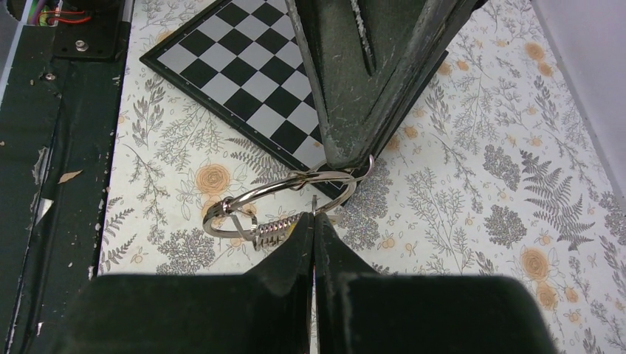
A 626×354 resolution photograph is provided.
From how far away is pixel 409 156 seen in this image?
44.2 cm

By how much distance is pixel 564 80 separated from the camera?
55.5cm

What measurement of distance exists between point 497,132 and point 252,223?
0.391 meters

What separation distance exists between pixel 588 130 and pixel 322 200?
490 millimetres

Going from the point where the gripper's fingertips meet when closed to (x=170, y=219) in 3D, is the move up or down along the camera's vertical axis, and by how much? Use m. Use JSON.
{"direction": "down", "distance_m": 0.025}

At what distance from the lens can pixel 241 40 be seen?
43.7cm

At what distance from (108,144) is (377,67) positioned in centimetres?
37.4

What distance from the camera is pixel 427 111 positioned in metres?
0.475

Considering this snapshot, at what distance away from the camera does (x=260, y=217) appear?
1.233 ft

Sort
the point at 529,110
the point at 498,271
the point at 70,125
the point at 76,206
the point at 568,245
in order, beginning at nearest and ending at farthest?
1. the point at 76,206
2. the point at 70,125
3. the point at 498,271
4. the point at 568,245
5. the point at 529,110

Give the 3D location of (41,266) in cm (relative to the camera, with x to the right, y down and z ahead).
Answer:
(-27.7, 8.7, 31.9)

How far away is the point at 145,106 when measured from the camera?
15.77 inches

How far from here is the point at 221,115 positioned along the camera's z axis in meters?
0.393

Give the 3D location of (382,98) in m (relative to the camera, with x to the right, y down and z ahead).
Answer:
(0.024, -0.029, 0.113)

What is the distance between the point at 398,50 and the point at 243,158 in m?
0.313

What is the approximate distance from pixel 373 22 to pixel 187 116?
1.135 ft

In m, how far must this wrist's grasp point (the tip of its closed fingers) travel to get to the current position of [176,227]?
0.261

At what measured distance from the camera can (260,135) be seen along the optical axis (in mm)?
392

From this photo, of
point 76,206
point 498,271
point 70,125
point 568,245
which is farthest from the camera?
point 568,245

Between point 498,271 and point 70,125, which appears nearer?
point 70,125

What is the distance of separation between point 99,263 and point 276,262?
1.084 ft

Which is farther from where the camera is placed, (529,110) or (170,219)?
(529,110)

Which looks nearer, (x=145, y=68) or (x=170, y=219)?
(x=170, y=219)

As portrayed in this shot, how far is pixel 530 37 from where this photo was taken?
1.903 ft

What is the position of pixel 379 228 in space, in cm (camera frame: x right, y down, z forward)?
(7.8, 6.0, 39.7)

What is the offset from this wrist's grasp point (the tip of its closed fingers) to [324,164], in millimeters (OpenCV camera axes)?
(11, -39, 248)

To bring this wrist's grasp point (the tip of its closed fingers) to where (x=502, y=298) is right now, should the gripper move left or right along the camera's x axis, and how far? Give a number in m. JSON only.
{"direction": "right", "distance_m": 0.020}
